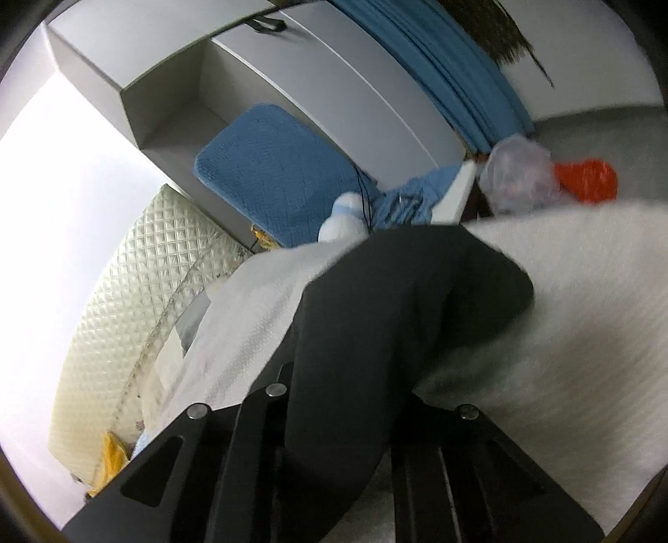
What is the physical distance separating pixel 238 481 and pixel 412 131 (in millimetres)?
1210

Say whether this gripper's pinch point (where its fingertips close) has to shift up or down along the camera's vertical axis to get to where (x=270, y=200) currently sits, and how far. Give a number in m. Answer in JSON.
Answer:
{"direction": "up", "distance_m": 0.241}

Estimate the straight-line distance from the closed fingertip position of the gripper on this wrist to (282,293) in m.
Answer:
0.28

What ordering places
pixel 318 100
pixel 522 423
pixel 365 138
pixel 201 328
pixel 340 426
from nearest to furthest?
pixel 340 426
pixel 522 423
pixel 201 328
pixel 318 100
pixel 365 138

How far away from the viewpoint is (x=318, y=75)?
0.73 metres

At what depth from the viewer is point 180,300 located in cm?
90.2

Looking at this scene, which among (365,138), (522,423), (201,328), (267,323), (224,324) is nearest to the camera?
(522,423)

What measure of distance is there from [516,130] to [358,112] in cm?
88.1

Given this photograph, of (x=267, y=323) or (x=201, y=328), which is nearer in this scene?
(x=267, y=323)

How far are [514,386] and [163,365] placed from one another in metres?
0.91

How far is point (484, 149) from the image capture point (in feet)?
3.82

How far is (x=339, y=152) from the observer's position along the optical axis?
2.618 ft

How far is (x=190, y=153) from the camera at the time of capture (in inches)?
35.85

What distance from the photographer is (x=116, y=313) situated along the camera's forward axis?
76.6cm

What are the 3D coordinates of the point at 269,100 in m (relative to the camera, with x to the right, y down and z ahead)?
(-0.227, -0.618, 0.736)

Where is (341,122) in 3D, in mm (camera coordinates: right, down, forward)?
(29, -536, 787)

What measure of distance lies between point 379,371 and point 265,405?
37mm

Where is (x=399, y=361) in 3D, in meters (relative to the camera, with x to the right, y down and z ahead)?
(0.019, 0.025, 0.070)

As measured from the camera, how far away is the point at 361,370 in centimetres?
7.0

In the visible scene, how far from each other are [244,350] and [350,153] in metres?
0.71

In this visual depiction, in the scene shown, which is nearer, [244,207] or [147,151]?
[244,207]

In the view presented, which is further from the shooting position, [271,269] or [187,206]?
[187,206]

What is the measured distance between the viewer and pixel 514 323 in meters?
0.12

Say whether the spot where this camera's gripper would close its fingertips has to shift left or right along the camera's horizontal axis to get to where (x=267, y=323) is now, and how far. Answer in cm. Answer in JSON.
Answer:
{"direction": "left", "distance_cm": 10.0}

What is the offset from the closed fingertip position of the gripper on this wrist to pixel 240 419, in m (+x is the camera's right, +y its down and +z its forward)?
(-0.029, 0.007, -0.065)

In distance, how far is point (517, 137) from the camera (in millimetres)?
751

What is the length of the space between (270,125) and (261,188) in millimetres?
214
